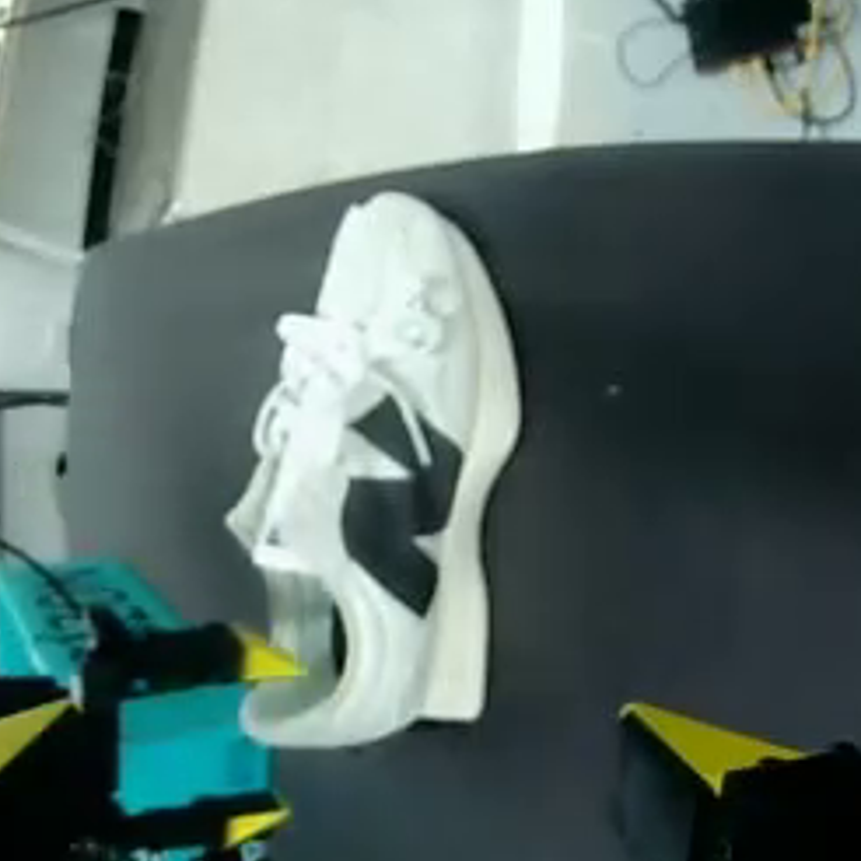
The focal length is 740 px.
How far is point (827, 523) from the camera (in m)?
0.236
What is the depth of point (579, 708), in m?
0.331
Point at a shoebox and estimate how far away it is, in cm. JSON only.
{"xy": [183, 747], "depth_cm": 51.8}
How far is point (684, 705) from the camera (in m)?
0.285
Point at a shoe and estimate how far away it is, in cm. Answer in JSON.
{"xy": [393, 407], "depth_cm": 34.8}
